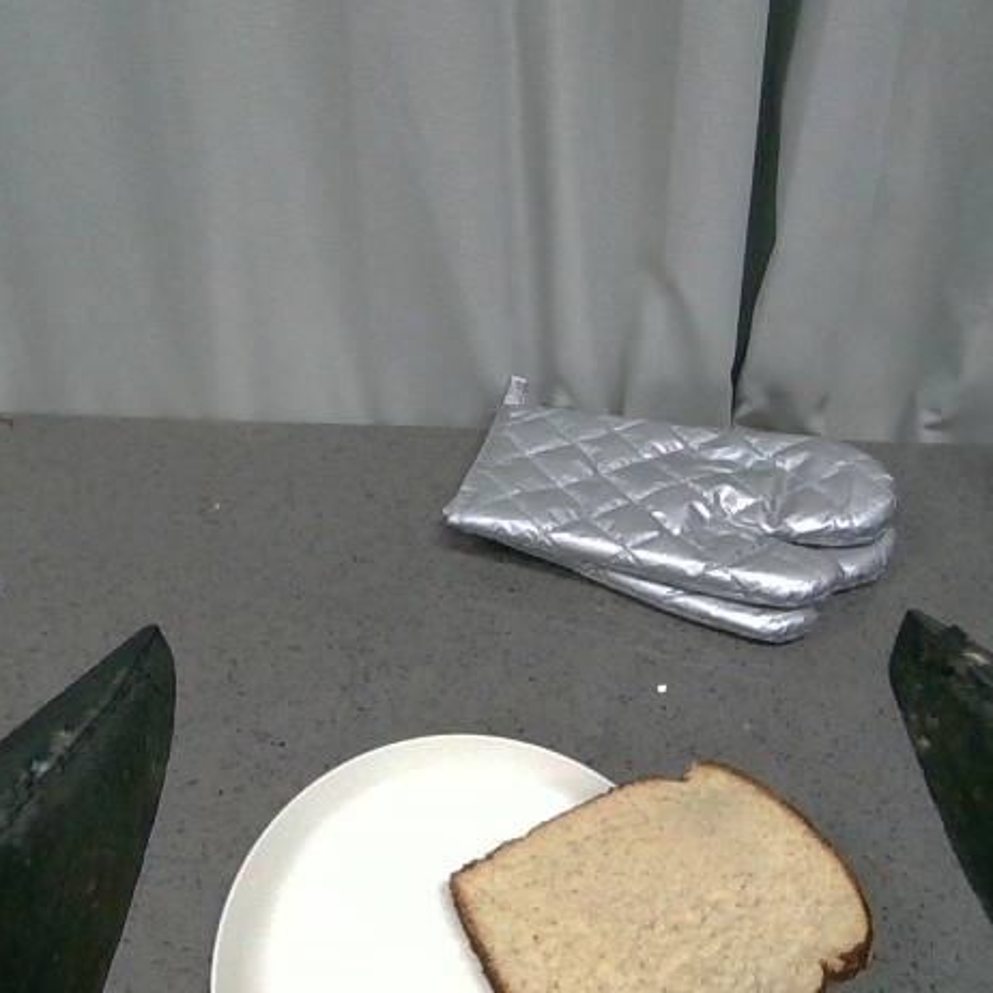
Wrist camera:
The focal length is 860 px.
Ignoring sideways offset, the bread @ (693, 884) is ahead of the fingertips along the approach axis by 12.6 cm.
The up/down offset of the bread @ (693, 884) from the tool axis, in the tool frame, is 22.4 cm down.
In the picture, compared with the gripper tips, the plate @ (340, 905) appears lower.
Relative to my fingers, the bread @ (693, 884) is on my right.
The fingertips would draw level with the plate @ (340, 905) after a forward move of 13.4 cm.
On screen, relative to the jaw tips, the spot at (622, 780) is lower.
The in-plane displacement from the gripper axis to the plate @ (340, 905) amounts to 5.1 cm left and 24.9 cm down.
